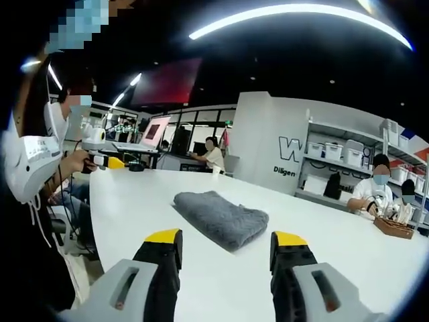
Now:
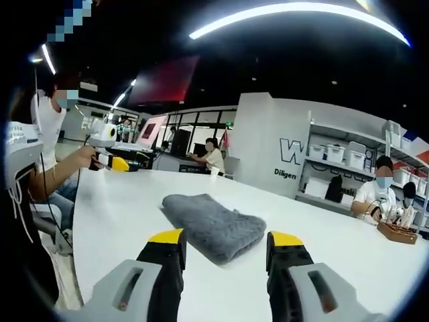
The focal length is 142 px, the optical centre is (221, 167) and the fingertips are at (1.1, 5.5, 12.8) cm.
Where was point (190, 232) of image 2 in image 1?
[204, 225]
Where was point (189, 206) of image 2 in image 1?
[199, 202]
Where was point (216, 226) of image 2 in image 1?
[226, 219]
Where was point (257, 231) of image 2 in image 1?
[262, 222]
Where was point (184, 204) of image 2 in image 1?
[194, 200]
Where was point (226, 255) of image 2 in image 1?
[237, 242]
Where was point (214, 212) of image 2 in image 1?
[222, 207]
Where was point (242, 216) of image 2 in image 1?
[247, 210]
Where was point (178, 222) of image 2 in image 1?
[191, 216]
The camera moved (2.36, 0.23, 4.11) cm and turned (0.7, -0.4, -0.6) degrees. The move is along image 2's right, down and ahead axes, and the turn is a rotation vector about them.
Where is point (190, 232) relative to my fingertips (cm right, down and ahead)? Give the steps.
Same point in image 1: (204, 225)
Lens distortion: too large to triangulate
Depth by eye ≈ 27.1 cm
Right of the camera ≈ -6.5 cm
Down from the camera ≈ 13.6 cm
From the fingertips = (right, down, depth) - fingertips = (-6.5, 13.6, 27.1) - (1.1, 5.5, 12.8) = (-7.6, 8.1, 14.3) cm
Between the fingers? no
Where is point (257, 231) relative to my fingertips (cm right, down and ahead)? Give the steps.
Same point in image 1: (262, 222)
Lens distortion: small
Corrected for the turn = (262, 222) rotated by (-0.7, 0.4, 0.6) degrees = (263, 225)
Disparity in x = 263 - 257 = 6 px, too small to triangulate
Depth by eye ≈ 30.0 cm
Right of the camera ≈ 8.3 cm
Down from the camera ≈ 14.8 cm
From the fingertips = (right, down, depth) - fingertips = (8.3, 14.8, 30.0) - (1.1, 5.5, 12.8) = (7.2, 9.3, 17.2) cm
Between the fingers? no
